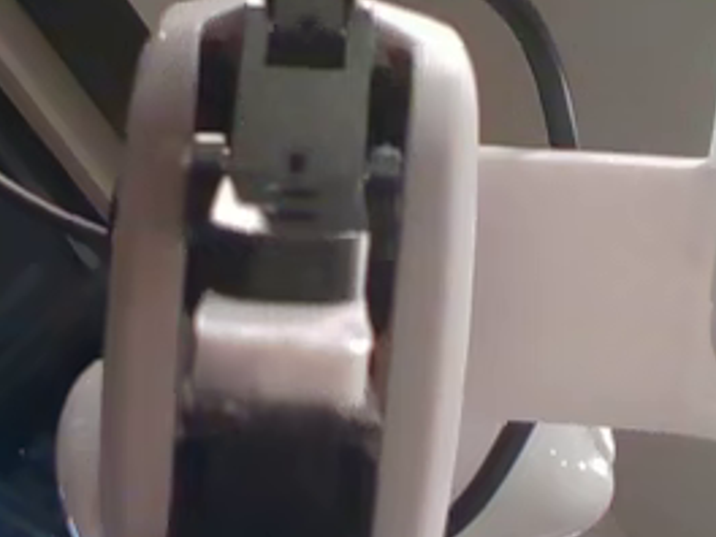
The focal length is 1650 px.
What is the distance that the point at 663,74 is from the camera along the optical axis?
2.098 metres

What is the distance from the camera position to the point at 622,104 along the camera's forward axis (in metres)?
2.190

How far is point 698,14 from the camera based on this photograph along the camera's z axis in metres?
1.985

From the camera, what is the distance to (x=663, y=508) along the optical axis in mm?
2897

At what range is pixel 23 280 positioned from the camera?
9.201ft
